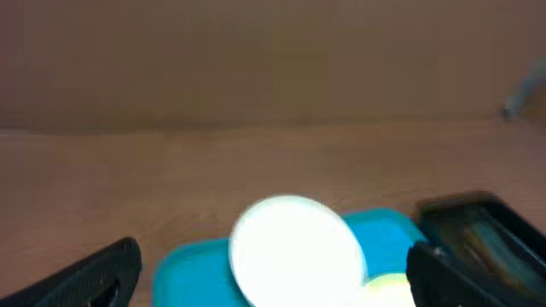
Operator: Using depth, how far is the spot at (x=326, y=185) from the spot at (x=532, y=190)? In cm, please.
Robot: 48.2
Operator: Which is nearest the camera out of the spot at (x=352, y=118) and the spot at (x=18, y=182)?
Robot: spot at (x=18, y=182)
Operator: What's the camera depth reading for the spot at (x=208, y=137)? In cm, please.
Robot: 62.8
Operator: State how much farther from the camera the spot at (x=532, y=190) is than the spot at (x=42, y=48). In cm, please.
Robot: 13.7
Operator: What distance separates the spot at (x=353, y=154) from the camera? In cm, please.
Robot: 64.1
